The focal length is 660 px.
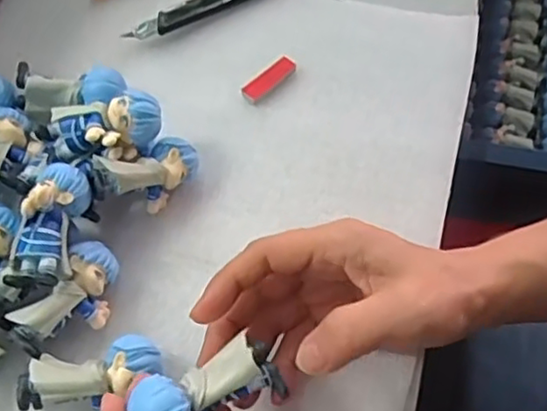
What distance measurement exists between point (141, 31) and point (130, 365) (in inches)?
8.74

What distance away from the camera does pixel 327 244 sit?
0.929ft

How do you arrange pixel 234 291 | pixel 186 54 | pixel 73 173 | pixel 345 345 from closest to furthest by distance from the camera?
1. pixel 345 345
2. pixel 234 291
3. pixel 73 173
4. pixel 186 54

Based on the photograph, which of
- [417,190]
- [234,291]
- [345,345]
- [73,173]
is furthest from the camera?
[417,190]

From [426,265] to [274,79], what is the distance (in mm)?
175

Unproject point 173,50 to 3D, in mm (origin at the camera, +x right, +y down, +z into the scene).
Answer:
(-62, -97, 417)

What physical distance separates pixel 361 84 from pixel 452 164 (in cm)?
7.9

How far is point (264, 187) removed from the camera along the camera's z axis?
373mm

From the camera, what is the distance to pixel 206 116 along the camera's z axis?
397 mm

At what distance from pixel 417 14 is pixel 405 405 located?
0.25 meters

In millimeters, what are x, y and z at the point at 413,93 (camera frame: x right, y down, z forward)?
(86, -68, 401)

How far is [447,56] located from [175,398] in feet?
0.89

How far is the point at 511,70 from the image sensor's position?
72.0cm

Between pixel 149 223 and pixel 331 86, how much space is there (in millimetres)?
140

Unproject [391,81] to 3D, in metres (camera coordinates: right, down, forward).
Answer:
(0.073, -0.076, 0.407)

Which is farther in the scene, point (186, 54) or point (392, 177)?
point (186, 54)

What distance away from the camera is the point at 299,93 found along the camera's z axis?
40.7 centimetres

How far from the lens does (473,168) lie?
0.57 metres

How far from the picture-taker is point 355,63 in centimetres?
41.3

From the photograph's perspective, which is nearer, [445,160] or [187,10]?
[445,160]

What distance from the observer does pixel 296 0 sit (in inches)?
17.35

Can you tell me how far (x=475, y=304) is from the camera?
28.3 centimetres
